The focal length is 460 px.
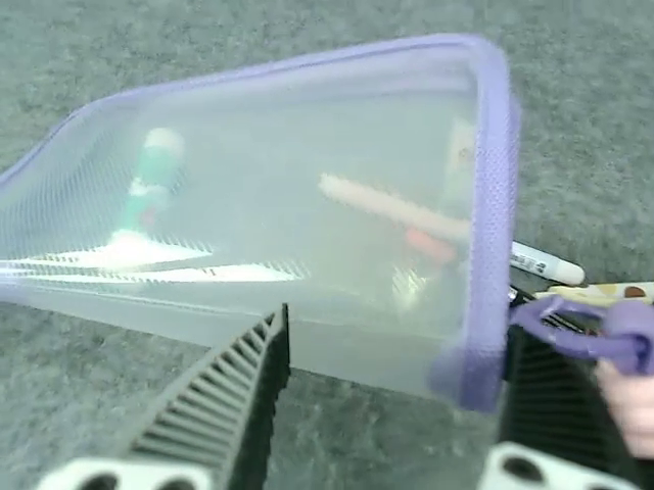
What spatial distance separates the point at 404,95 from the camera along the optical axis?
207 mm

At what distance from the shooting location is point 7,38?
0.274 metres

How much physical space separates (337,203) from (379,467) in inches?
4.27

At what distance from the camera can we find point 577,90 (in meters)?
0.322

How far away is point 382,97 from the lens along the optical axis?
0.696 feet

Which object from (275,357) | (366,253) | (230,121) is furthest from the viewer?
(230,121)

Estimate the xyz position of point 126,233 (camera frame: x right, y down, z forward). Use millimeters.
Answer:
(-82, -5, 190)

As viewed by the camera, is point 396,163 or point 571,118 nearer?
point 396,163

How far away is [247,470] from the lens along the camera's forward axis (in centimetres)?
7.6

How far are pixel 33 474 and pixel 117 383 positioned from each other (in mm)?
41

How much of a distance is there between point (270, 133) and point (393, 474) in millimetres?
157

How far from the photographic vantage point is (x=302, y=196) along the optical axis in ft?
0.655

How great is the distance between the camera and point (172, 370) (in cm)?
19.3

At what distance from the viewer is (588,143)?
296 millimetres

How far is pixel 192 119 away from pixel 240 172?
0.038m

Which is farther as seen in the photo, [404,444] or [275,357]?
[404,444]

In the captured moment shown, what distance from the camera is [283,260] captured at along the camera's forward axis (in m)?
0.186

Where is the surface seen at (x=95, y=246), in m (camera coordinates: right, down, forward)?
(-0.092, 0.000, 0.185)

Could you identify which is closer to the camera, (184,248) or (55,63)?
(184,248)

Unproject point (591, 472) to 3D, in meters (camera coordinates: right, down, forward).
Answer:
(0.036, 0.031, 0.063)

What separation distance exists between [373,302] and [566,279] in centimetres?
12.4

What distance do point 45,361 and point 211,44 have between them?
0.210 metres

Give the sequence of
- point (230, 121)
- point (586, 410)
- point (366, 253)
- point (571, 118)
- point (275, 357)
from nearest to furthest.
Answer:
point (586, 410)
point (275, 357)
point (366, 253)
point (230, 121)
point (571, 118)
